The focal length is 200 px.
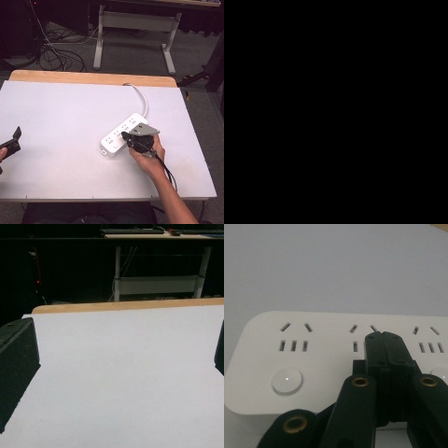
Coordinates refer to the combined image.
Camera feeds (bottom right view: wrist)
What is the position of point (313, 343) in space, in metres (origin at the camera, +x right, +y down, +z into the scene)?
(-0.013, 0.004, 0.125)

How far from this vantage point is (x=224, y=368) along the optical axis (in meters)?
0.148

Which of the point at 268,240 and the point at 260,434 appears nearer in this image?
the point at 260,434

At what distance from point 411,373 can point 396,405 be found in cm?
1.4

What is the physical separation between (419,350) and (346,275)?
0.433 ft

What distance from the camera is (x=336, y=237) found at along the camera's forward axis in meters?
0.280

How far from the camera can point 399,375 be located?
7.3 cm

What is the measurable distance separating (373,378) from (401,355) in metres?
0.015

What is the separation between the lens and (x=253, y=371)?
0.366 ft

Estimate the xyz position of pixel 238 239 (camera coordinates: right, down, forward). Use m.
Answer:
(-0.117, -0.117, 0.260)

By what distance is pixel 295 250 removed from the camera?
9.87 inches

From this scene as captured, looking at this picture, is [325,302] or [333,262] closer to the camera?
[325,302]

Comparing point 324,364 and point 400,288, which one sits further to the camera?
point 400,288

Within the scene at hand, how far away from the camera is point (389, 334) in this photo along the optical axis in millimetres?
95

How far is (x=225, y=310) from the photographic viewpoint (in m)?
0.183

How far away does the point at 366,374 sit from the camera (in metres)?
0.075

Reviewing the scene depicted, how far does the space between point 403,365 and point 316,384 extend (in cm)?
5.1

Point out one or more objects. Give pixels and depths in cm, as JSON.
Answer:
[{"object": "power strip", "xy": [255, 359], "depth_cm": 11.6}]
